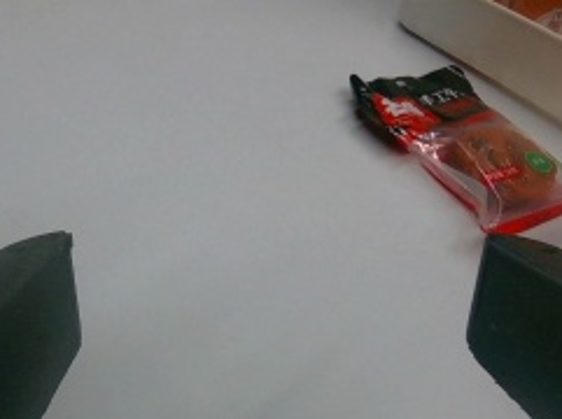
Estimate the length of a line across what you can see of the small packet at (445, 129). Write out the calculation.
Physical span ≈ 14.5 cm
Endpoints: (379, 79), (559, 216)
Apparent span = √((559 - 379)² + (216 - 79)²) = 226 px
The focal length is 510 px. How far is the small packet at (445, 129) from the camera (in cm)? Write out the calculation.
Depth = focal length × physical span / apparent span = 510 × 14.5 / 226 = 32.7 cm
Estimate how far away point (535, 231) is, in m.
0.290
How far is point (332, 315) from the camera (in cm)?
23.3
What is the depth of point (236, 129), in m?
0.303
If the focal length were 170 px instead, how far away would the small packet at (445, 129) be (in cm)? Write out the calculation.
Depth = focal length × physical span / apparent span = 170 × 14.5 / 226 = 10.9 cm
